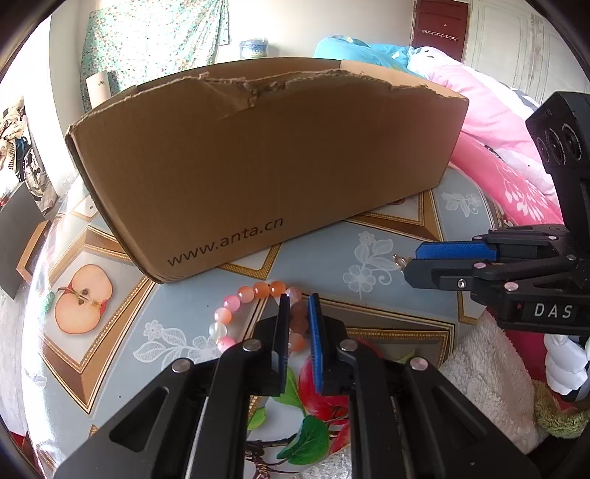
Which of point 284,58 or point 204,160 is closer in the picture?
point 204,160

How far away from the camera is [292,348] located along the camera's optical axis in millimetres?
113

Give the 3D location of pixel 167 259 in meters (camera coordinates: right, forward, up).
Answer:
(-0.075, 0.118, -0.006)

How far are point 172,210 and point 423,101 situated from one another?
174 mm

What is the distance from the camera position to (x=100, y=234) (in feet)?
0.524

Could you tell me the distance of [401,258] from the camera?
0.159 meters

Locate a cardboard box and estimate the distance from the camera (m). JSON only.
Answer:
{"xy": [257, 165], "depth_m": 0.105}

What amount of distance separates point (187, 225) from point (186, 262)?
2.9 centimetres

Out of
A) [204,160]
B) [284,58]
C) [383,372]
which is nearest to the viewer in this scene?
[383,372]

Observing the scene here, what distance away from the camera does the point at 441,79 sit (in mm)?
373

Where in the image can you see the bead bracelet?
(254, 313)

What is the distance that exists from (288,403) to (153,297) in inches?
4.22

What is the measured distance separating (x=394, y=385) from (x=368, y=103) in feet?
0.439

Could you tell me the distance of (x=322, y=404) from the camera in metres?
0.095

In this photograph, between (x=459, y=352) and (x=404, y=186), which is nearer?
(x=459, y=352)

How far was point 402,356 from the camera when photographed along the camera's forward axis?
112 mm

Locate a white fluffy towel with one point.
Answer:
[486, 368]

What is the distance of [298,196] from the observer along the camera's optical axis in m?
0.134

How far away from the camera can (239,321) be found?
12.4cm

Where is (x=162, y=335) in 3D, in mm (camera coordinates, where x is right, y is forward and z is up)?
(-80, 113, -52)
